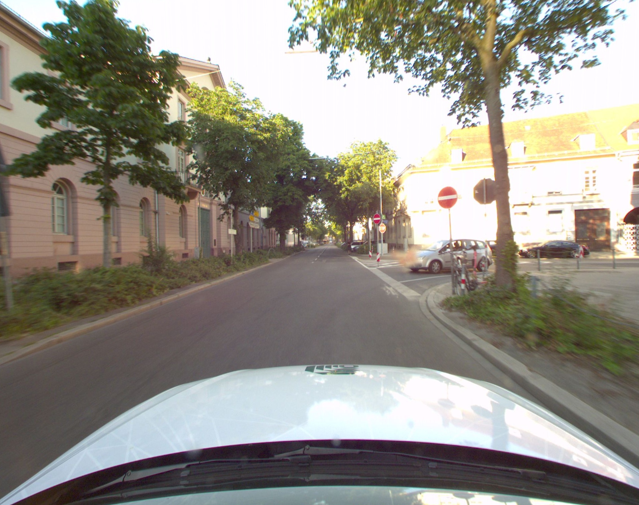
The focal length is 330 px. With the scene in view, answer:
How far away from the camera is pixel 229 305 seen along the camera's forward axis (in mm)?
8484

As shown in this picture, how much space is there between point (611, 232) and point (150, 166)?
3446 cm

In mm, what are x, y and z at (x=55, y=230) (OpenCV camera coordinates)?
(-11483, -971, 14494)

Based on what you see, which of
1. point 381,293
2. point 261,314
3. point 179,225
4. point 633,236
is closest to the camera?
point 261,314

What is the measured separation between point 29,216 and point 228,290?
854 centimetres

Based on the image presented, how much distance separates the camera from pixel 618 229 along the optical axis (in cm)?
2658

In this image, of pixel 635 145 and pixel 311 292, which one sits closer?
pixel 311 292

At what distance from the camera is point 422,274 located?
44.6 feet

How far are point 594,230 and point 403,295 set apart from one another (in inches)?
1130

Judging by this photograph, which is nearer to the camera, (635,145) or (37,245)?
(37,245)

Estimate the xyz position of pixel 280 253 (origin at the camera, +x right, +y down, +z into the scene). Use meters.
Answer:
(-4.02, 0.02, 34.40)

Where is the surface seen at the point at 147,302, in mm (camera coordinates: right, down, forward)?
(-4568, 1316, 8862)

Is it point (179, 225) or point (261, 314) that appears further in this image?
point (179, 225)

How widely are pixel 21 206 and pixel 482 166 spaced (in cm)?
3286

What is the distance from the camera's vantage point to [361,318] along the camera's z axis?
639 cm

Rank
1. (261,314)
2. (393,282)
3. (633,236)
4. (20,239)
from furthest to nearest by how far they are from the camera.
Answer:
(633,236), (20,239), (393,282), (261,314)

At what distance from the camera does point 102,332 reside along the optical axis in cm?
641

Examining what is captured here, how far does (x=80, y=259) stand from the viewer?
15.2 m

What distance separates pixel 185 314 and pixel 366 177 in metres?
29.0

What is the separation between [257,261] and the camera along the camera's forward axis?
2371 cm

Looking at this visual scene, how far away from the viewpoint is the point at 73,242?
49.6 feet

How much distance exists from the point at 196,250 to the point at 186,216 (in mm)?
4597

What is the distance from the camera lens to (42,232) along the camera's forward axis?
1330 centimetres
